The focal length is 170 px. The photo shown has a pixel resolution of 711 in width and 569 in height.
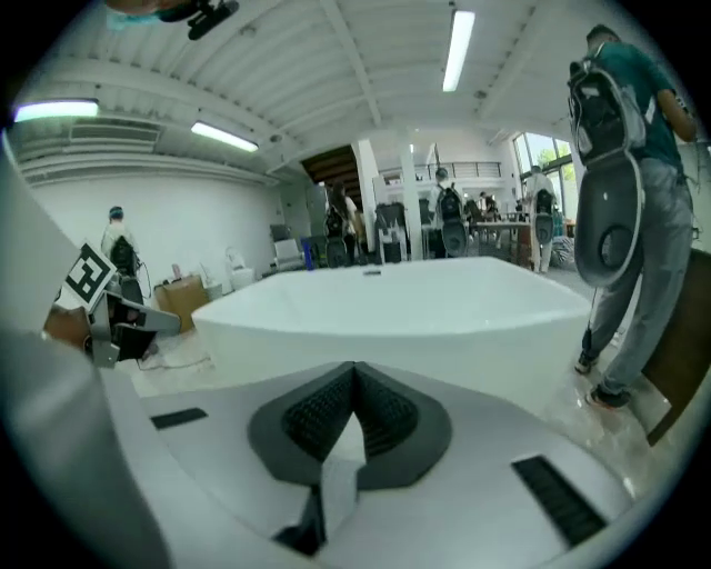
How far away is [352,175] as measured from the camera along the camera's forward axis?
3.547 meters

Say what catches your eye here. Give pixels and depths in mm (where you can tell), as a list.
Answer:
- backpack (627, 200)
- tub (412, 306): 871 mm

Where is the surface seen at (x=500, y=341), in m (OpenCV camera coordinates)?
(0.285, 0.118, 0.262)

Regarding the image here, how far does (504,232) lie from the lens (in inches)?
92.60

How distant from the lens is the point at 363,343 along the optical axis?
33.7cm

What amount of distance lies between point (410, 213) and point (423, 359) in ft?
9.185

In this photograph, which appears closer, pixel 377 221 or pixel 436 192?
pixel 436 192

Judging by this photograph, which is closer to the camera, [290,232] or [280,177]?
[280,177]

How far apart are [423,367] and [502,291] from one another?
598mm

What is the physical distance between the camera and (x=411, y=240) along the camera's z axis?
2776 millimetres

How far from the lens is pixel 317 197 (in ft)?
10.404

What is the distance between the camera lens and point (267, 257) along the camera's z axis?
12.423 feet

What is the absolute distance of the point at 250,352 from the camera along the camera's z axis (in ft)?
1.471

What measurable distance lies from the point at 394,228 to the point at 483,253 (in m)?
1.712

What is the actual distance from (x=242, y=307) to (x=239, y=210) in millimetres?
3404

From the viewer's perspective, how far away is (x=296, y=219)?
450.7cm

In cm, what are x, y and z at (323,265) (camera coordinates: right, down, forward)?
(-63.6, -33.5, 320.8)

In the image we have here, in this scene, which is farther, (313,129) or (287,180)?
(287,180)
